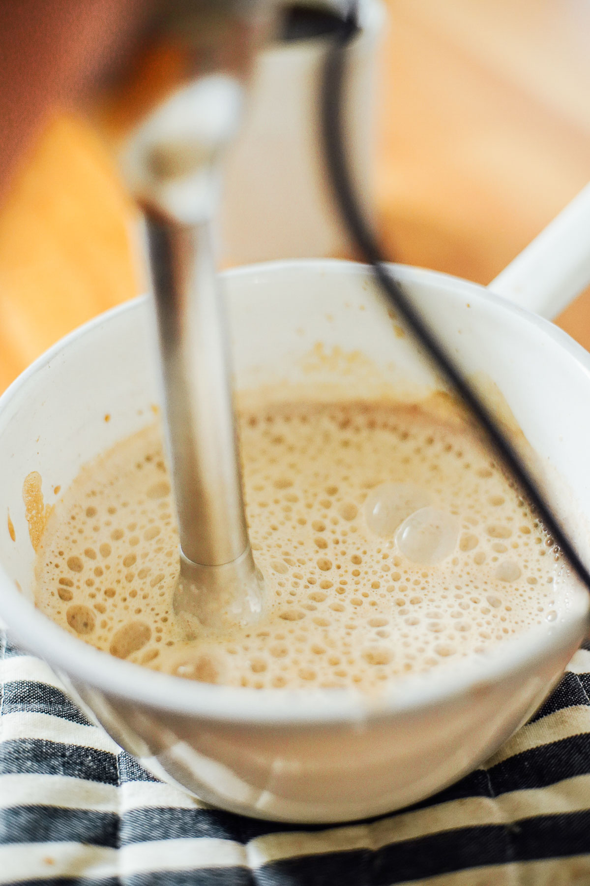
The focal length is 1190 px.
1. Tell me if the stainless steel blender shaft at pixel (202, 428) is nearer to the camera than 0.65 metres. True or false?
True.
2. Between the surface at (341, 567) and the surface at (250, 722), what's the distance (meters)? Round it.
Roughly 0.14 metres in a straight line.
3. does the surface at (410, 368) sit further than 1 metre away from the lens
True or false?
False.
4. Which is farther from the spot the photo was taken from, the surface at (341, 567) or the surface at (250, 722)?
It would be the surface at (341, 567).
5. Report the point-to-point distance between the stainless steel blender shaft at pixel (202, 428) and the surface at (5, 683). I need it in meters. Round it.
Close to 0.15 metres.
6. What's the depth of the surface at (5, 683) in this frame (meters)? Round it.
The depth is 0.45 metres.
